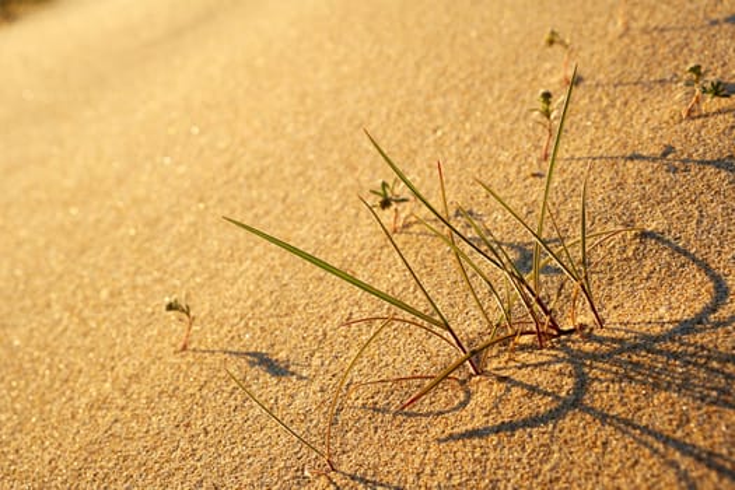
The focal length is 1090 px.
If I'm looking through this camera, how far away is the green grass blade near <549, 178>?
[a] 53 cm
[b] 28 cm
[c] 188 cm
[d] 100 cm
a
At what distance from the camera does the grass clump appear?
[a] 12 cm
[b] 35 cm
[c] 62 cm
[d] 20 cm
c
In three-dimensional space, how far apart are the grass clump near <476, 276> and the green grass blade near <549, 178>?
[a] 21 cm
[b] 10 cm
b
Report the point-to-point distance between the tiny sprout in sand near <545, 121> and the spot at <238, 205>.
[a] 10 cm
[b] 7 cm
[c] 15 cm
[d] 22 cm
d
